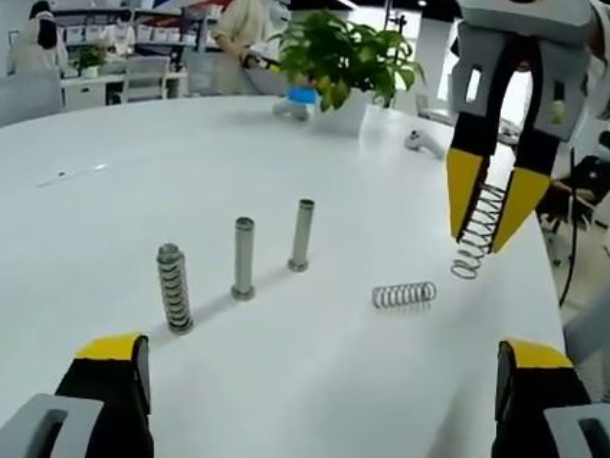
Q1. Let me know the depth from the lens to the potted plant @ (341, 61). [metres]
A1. Roughly 0.647 metres.

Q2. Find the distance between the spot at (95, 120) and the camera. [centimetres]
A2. It's about 62.4 centimetres away.

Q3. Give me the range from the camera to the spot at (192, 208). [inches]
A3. The depth is 12.2 inches.

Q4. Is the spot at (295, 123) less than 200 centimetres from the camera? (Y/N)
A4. Y

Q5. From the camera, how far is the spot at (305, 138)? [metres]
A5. About 0.665 metres.

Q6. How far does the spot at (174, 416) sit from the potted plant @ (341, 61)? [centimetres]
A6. About 73.7 centimetres apart.

